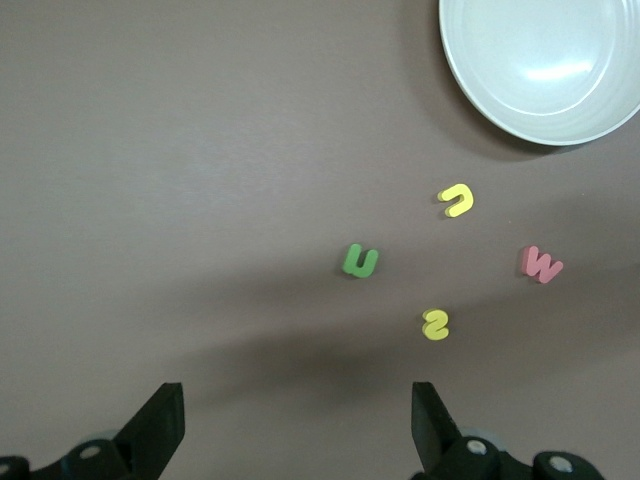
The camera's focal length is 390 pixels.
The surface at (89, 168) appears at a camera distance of 10.8 inches.
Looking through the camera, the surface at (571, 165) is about 13.0 inches away.
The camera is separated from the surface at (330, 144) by 11.8 inches.
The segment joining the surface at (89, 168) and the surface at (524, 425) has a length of 16.3 inches.
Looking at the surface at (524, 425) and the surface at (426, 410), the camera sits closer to the surface at (426, 410).
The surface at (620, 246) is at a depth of 13.5 inches.
